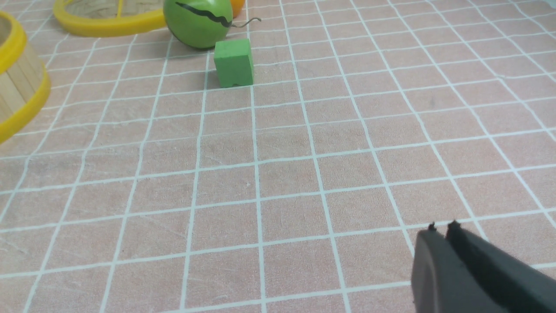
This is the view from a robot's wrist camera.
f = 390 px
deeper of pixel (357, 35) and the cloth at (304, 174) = Pixel (357, 35)
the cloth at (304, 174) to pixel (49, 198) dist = 19.8 cm
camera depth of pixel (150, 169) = 32.2 cm
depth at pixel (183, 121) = 36.6 cm
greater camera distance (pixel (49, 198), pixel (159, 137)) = Pixel (159, 137)
